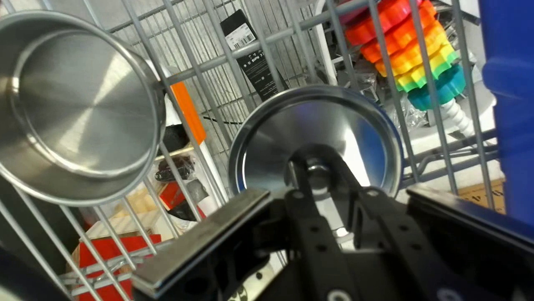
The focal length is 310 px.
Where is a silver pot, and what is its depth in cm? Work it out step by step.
Location: (79, 108)
Edges: (82, 20), (82, 206)
Span in the image = 206 − 20 = 186 px
Real span ≈ 9.8 cm
Depth = focal length × real span / span in the image = 310 × 9.8 / 186 = 16.3 cm
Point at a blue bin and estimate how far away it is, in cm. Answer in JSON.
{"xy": [512, 125], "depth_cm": 19.4}
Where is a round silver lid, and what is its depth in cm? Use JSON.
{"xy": [270, 138], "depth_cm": 18.6}
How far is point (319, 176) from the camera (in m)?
0.17
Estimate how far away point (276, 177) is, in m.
0.19
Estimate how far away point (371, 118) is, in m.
0.18
